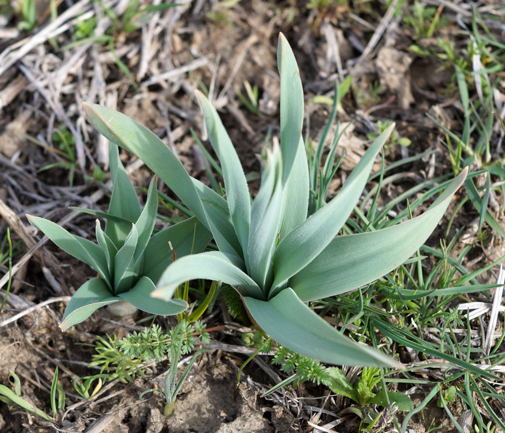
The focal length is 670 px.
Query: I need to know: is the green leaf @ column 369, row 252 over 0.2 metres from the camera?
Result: yes
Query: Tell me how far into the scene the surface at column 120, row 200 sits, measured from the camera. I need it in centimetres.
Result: 44.4 centimetres
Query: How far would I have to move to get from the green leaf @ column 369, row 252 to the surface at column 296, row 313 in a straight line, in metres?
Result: 0.054 metres
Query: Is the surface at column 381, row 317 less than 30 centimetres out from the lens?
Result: no
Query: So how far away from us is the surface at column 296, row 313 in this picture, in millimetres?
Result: 358 millimetres
